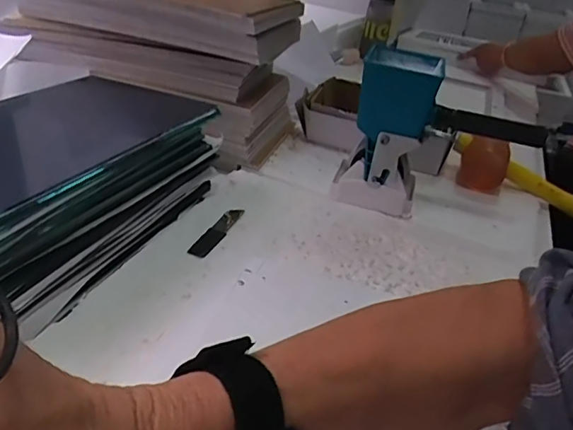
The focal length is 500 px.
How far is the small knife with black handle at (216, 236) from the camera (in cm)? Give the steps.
Endpoints: (239, 209), (194, 256)
True span ≈ 7.2 cm
Span in pixels = √((239 − 194)² + (256 − 209)²) = 65 px
Distance from the camera = focal length × true span ÷ span in pixels = 500 × 7.2 ÷ 65 = 55.4 cm
